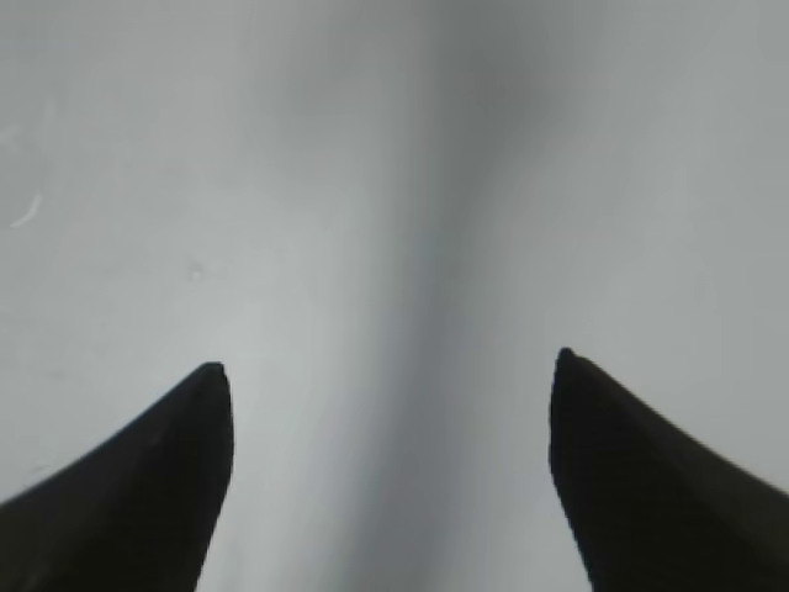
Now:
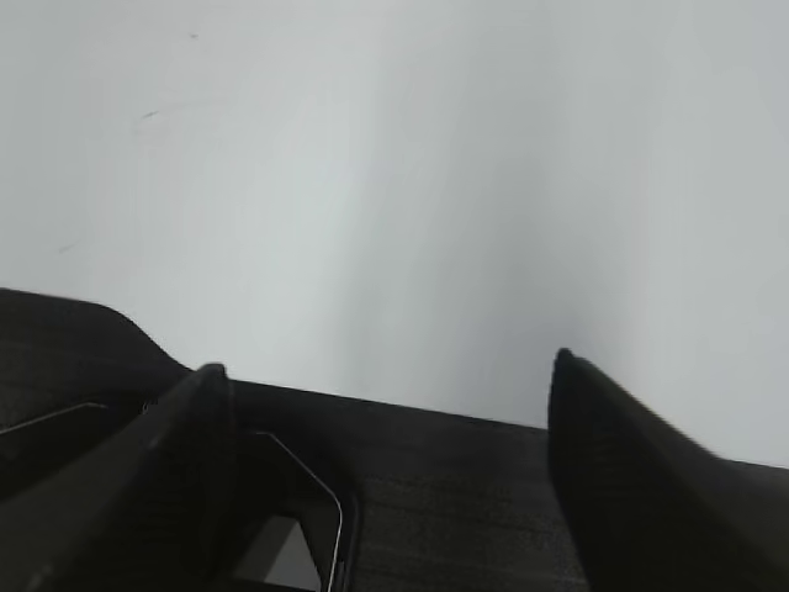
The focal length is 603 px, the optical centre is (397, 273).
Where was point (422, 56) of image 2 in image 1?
[318, 404]
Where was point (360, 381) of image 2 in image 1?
out of view
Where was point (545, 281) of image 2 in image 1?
out of view
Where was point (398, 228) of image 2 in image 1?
[292, 568]
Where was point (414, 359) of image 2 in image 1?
out of view
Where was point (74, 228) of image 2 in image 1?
out of view
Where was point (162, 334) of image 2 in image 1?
out of view
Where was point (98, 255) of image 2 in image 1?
out of view
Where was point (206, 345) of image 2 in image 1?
out of view
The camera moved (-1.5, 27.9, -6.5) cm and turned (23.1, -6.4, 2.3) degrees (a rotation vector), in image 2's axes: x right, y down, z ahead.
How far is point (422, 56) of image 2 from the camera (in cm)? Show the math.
In image 1: (318, 404)
Lens distortion: small
Corrected for the turn = (318, 404) rotated by (-23.1, 6.4, -2.3) degrees = (390, 701)
Disparity in y = 701 - 56 = 645 px
Pixels from centre = 701 - 273 = 428 px
Depth = (focal length * move down - pixels from centre * move ahead) / disparity = (603 * 27.9 - 428 * (-6.5)) / 645 = (16823.7 - (-2782)) / 645 = 19605.7 / 645 = 30.4 cm
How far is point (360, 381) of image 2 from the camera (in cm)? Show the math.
In image 1: out of view, so can't triangulate
Depth by eye ~ 27.8 cm
